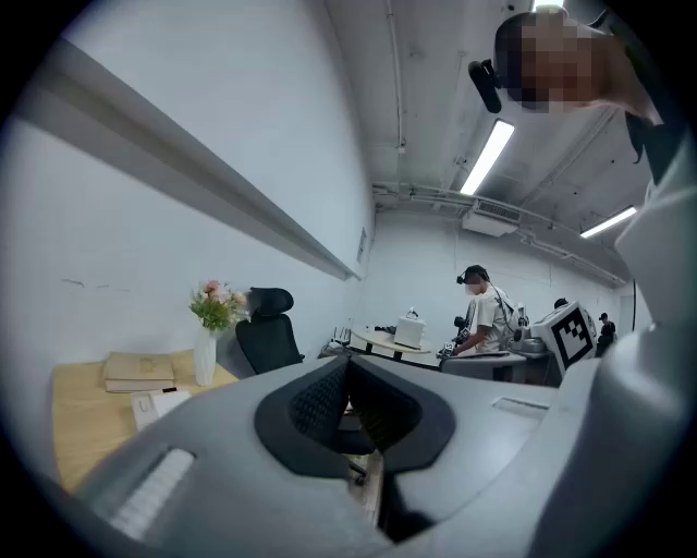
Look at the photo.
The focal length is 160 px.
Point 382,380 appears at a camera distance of 7.4 cm.
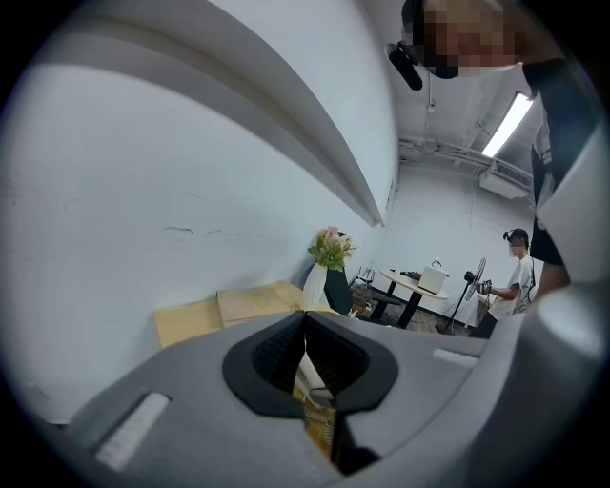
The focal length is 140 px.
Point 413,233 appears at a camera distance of 276.7 cm.
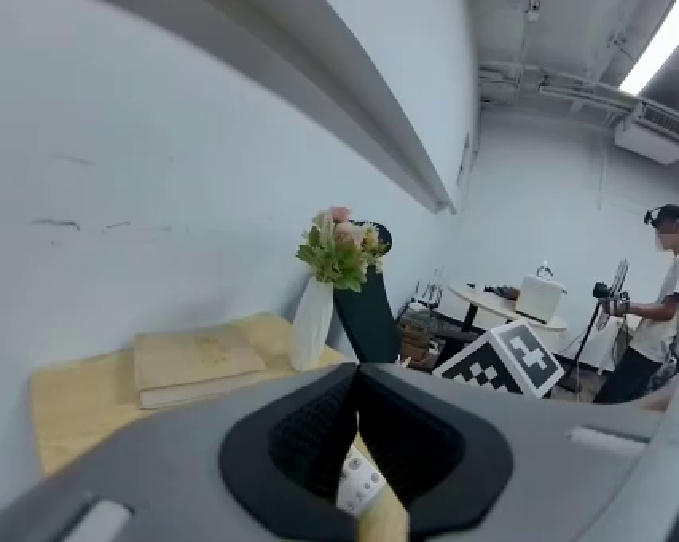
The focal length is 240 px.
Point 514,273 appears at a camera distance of 276.4 cm.
